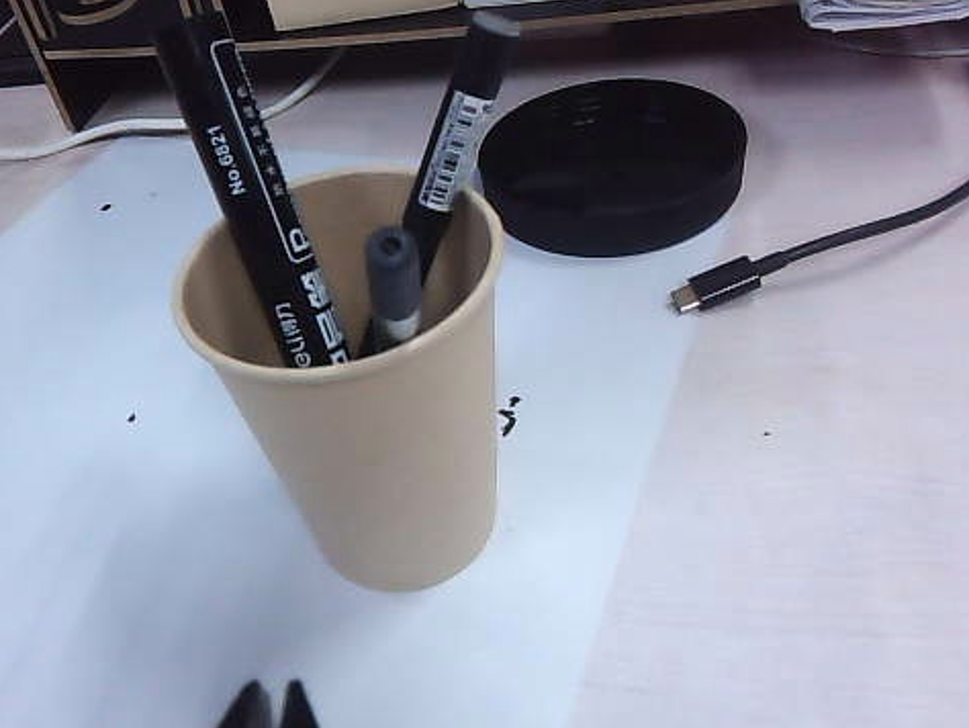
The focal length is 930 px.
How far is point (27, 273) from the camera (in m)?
0.40
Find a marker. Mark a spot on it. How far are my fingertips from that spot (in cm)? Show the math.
Where the fingertips would meet: pixel (280, 694), depth ≈ 9.6 cm
Marker: pixel (199, 50), depth ≈ 20.9 cm
Ahead = object depth - fingertip depth = 20.9 - 9.6 = 11.3 cm
Right of the fingertips ≈ -2.9 cm
Down from the fingertips ≈ -10.0 cm
Distance = √(ahead² + right² + down²) = √(11.3² + (-2.9)² + (-10.0)²) = 15.4 cm
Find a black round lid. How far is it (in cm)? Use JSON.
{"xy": [612, 166], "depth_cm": 36.9}
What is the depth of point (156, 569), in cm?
26.9
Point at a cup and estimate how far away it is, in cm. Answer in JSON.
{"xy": [381, 442], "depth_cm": 20.0}
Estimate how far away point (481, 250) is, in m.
0.21
